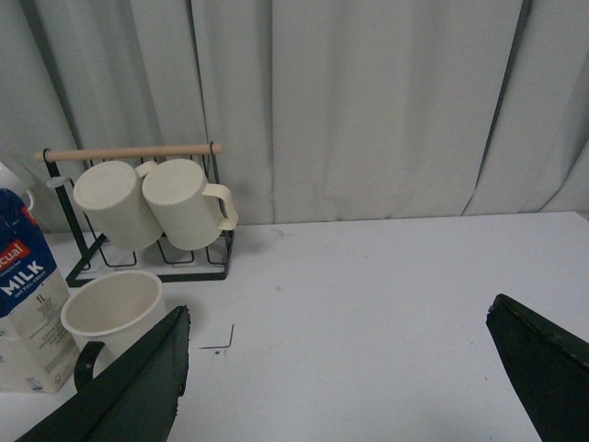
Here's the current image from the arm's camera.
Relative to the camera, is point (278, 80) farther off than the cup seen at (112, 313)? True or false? true
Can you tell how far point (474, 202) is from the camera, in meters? around 0.643m
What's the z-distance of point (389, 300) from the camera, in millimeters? around 485mm
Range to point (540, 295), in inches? around 19.2in
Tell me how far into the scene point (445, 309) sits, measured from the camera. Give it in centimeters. around 46.8cm
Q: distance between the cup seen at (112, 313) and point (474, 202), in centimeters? around 58.8cm
